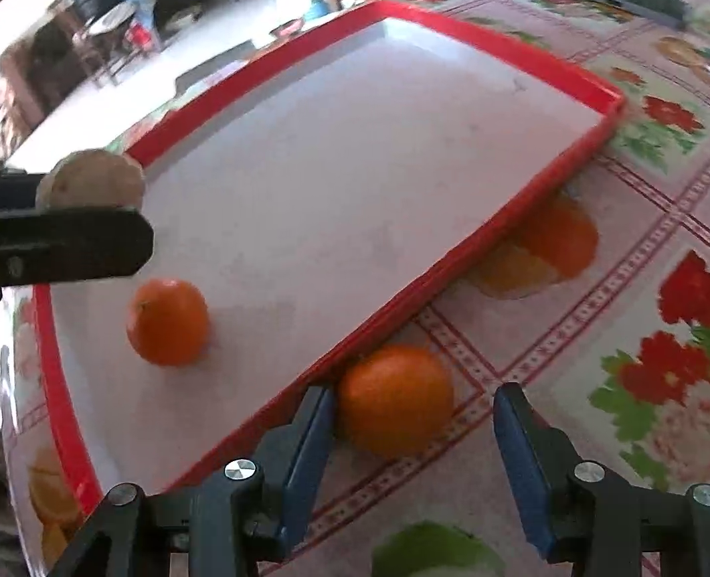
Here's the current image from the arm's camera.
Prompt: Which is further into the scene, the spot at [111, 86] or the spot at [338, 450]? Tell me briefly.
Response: The spot at [111, 86], by depth.

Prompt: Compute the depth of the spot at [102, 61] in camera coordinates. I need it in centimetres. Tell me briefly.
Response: Around 257.4 centimetres.

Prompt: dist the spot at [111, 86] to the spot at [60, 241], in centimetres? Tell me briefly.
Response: Approximately 359.5 centimetres.

